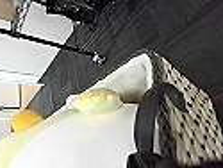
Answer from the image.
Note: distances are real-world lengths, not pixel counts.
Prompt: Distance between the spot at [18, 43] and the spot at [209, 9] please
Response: 1.44 m

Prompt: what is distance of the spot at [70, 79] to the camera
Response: 1.60 m

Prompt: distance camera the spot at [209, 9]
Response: 0.65 m

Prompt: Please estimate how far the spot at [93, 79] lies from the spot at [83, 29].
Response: 0.52 m

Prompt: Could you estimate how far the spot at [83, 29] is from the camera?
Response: 1.47 m

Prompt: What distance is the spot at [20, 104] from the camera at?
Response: 2.99 m

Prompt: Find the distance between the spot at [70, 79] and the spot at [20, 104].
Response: 1.94 m

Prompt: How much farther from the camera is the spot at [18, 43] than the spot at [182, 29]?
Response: 0.65 m

